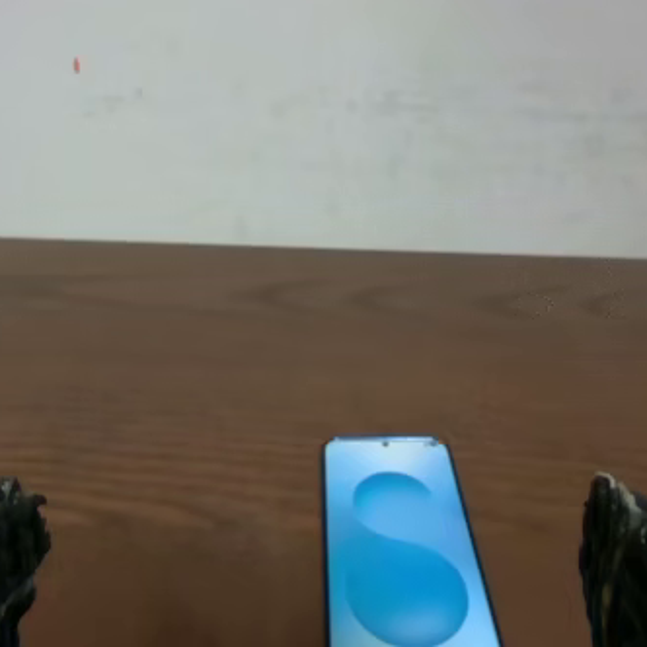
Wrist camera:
Prompt: how far should the hand go to the side and up or down to be in front of the phone
Response: right 40 millimeters and down 175 millimeters

Prompt: So how far away from us is the phone in this picture?
Response: 289 millimeters

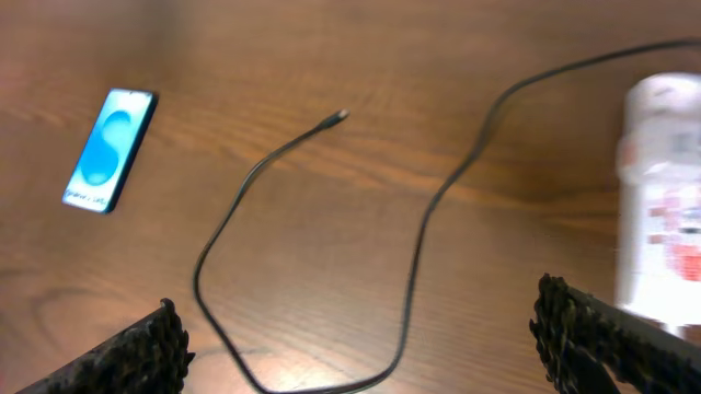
Prompt: So how far away from us is the phone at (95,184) in this picture?
Response: 422 millimeters

